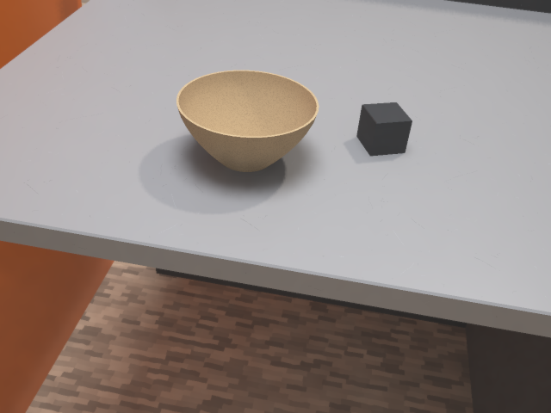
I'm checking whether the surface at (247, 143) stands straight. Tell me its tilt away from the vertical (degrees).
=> 16
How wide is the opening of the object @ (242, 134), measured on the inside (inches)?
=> 5.7
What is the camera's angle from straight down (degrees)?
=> 53
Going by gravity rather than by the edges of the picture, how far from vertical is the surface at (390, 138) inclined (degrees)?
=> 0
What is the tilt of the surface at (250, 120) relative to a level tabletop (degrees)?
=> 51
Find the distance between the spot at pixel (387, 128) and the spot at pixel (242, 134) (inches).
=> 6.5
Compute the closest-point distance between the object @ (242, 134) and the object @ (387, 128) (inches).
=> 2.8
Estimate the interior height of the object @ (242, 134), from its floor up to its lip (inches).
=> 2.6
